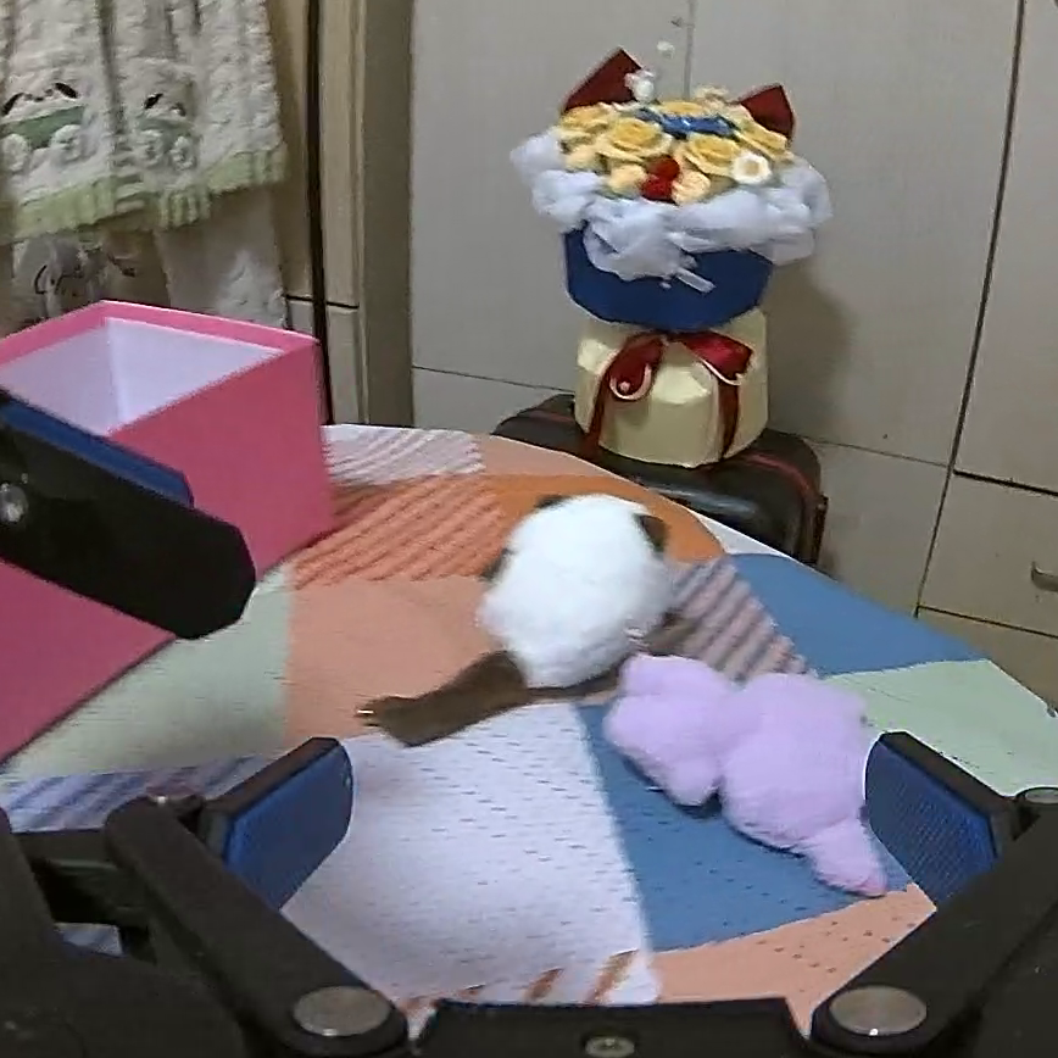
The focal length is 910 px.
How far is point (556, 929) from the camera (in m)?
0.283
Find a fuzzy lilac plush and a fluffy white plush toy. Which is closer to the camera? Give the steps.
Fuzzy lilac plush: pixel (780, 747), depth ≈ 31.9 cm
Fluffy white plush toy: pixel (578, 588), depth ≈ 36.0 cm
Comparison: 31.9 < 36.0
Closer: fuzzy lilac plush
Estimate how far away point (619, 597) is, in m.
0.362
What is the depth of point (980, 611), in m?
1.063
